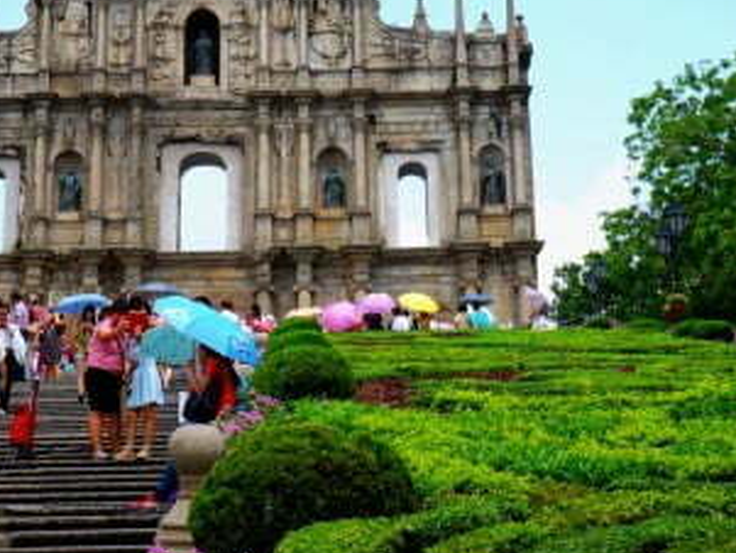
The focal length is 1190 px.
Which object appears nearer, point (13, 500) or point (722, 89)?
point (13, 500)

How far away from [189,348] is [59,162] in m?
27.8

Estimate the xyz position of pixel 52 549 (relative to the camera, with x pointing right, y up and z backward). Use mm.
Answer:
(-2544, -2183, -9801)

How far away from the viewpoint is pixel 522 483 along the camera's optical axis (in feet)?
28.3

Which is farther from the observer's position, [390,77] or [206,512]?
[390,77]

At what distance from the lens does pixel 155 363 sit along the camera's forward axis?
43.0 feet

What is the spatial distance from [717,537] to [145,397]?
24.8ft

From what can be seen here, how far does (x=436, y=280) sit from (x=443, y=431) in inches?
1070

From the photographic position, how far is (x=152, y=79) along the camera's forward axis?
39019 millimetres

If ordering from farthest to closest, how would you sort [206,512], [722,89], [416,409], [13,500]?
1. [722,89]
2. [416,409]
3. [13,500]
4. [206,512]

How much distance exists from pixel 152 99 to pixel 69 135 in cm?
293

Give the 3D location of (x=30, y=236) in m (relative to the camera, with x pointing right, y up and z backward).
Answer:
(-10.52, 1.28, -37.07)

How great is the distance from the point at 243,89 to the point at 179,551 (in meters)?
31.7

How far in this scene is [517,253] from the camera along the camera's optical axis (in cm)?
3770

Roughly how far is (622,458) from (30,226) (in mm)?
30667

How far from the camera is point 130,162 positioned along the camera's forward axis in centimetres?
3813

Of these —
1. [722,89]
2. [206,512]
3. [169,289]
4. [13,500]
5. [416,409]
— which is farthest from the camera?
[722,89]

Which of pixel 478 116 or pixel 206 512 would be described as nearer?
pixel 206 512

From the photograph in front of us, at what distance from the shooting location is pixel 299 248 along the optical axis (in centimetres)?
3715

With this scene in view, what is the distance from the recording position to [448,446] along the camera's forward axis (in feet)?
34.0

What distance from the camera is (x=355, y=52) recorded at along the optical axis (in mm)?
39229

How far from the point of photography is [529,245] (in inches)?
1477

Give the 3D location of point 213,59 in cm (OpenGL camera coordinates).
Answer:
(-528, 741, -4020)
